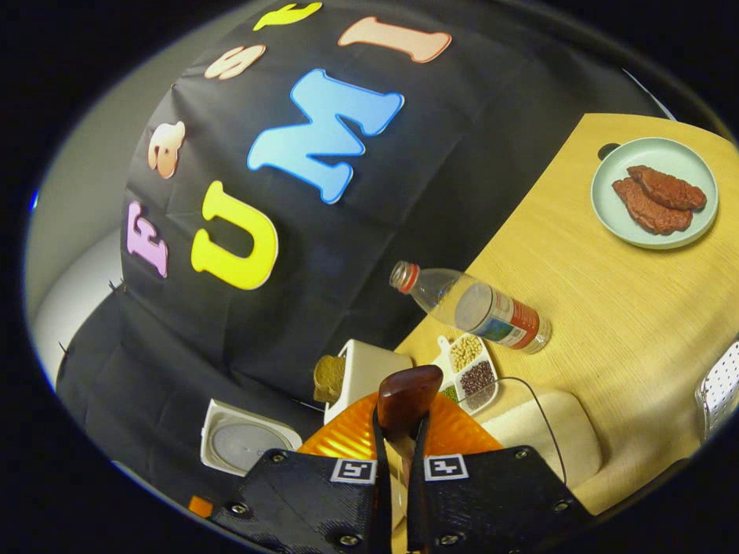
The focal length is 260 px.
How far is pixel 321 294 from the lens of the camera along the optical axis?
0.71 meters

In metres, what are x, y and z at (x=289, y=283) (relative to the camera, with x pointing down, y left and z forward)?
(0.020, 0.233, 0.710)

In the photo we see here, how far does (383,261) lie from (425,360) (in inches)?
11.61

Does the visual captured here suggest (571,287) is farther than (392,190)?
No

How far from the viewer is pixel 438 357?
0.47m

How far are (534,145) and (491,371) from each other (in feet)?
1.80

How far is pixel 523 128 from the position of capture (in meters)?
0.40

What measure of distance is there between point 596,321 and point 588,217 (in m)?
0.18

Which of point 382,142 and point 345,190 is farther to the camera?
point 345,190

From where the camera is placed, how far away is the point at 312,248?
0.66 meters

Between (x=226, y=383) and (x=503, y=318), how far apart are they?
1.02m

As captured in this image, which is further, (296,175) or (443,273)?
(296,175)

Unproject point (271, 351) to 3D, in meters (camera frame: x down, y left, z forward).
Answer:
(0.285, 0.343, 0.793)

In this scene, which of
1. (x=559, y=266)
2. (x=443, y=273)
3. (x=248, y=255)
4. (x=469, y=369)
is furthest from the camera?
(x=248, y=255)

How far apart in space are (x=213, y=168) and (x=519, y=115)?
2.719 feet

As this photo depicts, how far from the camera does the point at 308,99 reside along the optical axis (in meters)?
0.47

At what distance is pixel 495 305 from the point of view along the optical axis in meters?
0.23

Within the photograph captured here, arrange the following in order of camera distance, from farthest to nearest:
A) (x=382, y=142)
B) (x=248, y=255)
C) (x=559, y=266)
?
(x=248, y=255)
(x=382, y=142)
(x=559, y=266)

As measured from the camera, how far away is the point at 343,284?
0.69 m

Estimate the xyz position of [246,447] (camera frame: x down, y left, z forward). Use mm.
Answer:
(431, 298, 393)

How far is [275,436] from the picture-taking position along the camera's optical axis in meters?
0.42

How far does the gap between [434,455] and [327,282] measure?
2.115ft

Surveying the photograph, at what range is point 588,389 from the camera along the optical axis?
0.16 m
